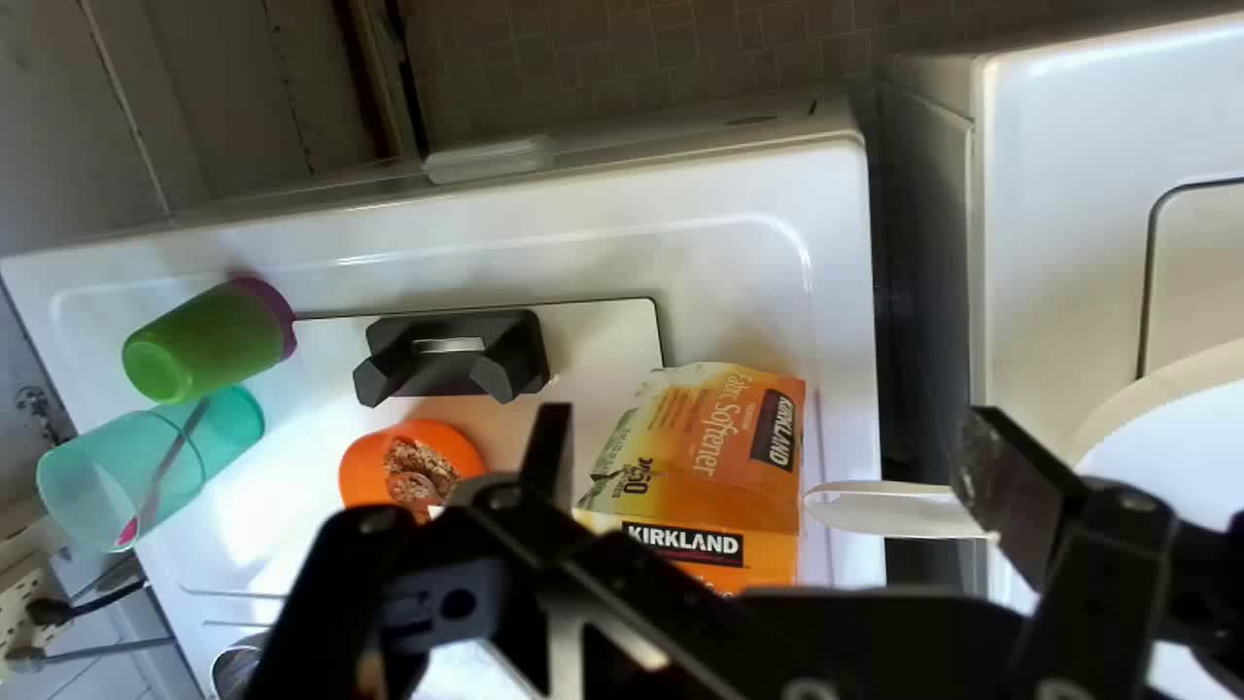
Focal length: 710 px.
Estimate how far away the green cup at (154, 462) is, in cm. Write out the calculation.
True size: about 8.6 cm
Edges: (130, 413), (178, 509)
Size in pixels = sqrt((178 - 130)^2 + (509 - 413)^2) = 107 px
Depth = focal length * true size / size in pixels = 710 * 8.6 / 107 = 57.1 cm
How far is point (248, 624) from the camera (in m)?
0.764
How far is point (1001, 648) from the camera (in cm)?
8.6
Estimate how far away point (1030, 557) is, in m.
0.131
